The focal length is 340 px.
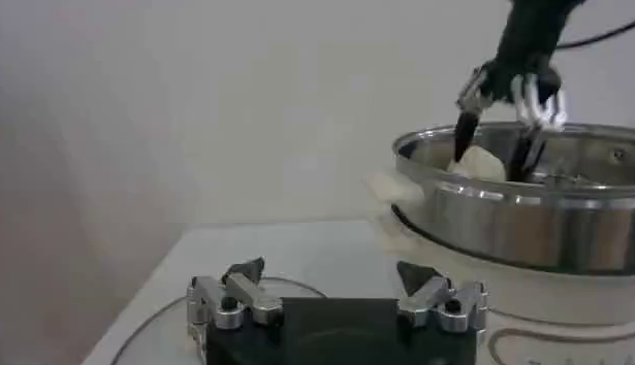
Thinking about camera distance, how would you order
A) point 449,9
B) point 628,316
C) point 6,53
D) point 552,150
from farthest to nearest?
point 6,53 → point 449,9 → point 552,150 → point 628,316

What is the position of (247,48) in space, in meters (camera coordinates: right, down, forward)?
(-0.131, -0.250, 0.633)

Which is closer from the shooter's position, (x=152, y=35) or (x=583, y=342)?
(x=583, y=342)

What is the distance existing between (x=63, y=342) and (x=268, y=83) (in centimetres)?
88.8

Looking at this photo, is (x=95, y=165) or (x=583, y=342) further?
(x=95, y=165)

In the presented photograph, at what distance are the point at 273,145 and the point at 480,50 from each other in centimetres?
42.8

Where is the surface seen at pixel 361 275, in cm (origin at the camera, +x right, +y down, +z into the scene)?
(7.0, 14.7, 53.7)

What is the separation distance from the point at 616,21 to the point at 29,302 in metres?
1.407

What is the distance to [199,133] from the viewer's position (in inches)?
27.20

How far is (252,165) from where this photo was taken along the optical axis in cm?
71.0

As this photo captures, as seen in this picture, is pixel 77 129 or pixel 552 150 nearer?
pixel 552 150

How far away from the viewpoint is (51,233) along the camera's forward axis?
78.4cm

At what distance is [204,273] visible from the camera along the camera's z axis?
58.2 cm

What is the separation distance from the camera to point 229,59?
64.0 cm

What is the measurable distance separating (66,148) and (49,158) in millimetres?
49

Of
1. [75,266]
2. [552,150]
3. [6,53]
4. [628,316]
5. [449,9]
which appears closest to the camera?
[628,316]

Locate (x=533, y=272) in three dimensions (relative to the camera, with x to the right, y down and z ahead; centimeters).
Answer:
(17.7, 7.4, 27.8)

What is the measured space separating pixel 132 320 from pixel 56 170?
447 mm

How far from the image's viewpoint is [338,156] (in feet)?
2.283

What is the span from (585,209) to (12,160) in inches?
38.48

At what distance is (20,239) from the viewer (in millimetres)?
793

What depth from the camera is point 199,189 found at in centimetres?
73.2

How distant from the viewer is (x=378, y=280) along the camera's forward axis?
522 mm
